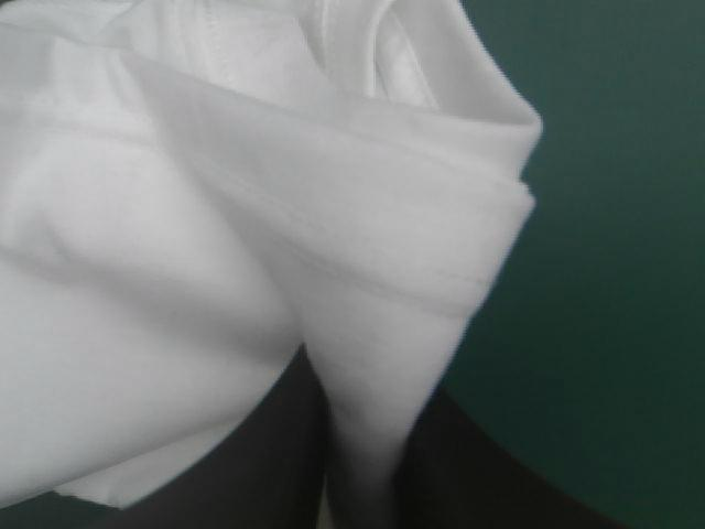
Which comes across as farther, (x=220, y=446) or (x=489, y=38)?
(x=489, y=38)

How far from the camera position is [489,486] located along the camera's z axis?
2.70 inches

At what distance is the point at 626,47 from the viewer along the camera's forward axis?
16.1cm

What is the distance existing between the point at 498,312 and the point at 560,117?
65 mm

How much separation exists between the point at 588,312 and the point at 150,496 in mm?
153

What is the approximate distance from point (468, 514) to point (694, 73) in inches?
6.08

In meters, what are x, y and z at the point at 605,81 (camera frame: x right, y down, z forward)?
(0.076, -0.047, 0.163)

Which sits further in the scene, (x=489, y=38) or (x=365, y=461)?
(x=489, y=38)

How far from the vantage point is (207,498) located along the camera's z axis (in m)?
0.064

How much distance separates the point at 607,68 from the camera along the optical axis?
0.534ft

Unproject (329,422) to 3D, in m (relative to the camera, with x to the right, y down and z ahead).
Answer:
(-0.004, 0.034, 0.100)

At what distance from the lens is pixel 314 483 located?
9.1 cm

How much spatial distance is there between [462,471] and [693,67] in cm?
14.7

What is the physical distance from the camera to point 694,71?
161 mm

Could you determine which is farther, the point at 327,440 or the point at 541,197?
the point at 541,197

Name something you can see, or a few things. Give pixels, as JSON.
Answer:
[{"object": "T-shirt", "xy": [221, 220]}]

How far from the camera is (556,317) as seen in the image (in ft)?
0.593

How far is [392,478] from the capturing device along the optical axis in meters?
0.097
